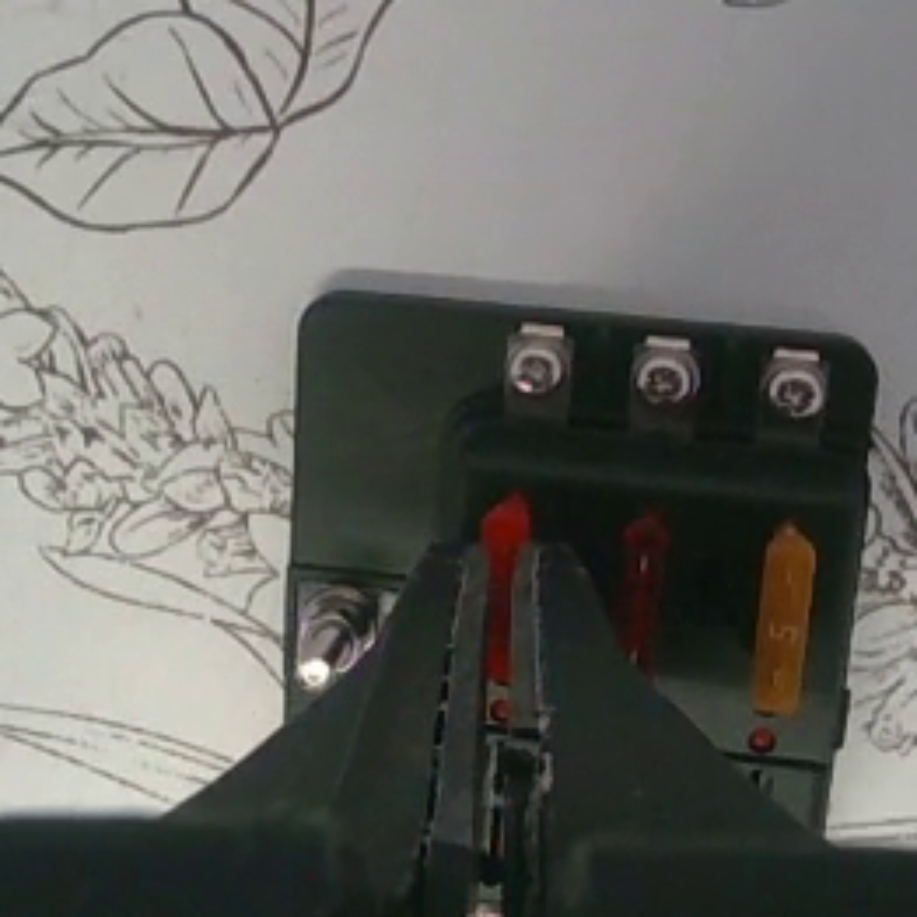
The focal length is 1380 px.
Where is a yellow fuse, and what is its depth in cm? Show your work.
Pixel: (789, 572)
Opposite edges: (772, 713), (794, 529)
Size in the image = sqrt((794 - 772)^2 + (713 - 529)^2) = 185 px
Physical size ≈ 2.2 cm
Depth = focal length * physical size / size in the image = 1380 * 2.2 / 185 = 16.4 cm
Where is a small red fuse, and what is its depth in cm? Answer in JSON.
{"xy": [649, 537], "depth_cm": 15.8}
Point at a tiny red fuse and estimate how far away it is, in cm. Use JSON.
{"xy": [509, 519], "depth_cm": 15.5}
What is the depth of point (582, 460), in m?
0.159
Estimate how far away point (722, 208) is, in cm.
16.5
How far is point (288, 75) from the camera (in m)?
0.167
